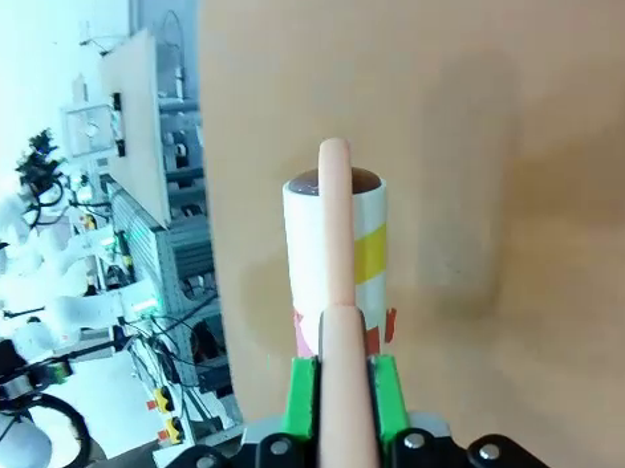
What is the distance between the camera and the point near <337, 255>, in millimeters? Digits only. 168
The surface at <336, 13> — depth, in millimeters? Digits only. 300
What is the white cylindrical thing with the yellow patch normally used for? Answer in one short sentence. It looks like a mug, which is normally used for holding drinks.
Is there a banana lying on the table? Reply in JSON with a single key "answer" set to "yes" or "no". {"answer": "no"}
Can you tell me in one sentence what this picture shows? A gripper with green parts and a long, beige, finger-like piece reaches toward a white cup with colored patches on a tan table, with robotic equipment and cables in a bright room on the left.
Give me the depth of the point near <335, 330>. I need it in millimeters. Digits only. 157
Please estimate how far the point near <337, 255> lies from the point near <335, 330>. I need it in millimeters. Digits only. 27
